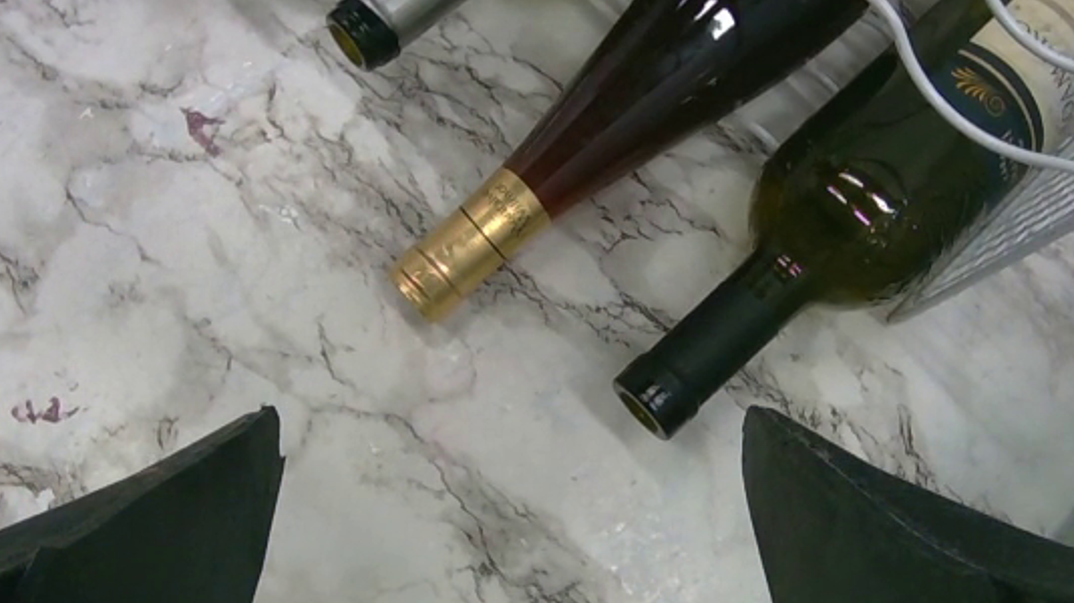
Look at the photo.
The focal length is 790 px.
What's the distance to the wine bottle located at (875, 189) from the camera position? -> Around 279 mm.
Need the gold cap located at (441, 270)'s length. -> I make the gold cap located at (441, 270) about 62 mm.
Tell me how wide the gold cap located at (441, 270) is. -> Maybe 27 mm.
Camera-to-gold cap located at (441, 270) range? -> Roughly 297 mm from the viewpoint.
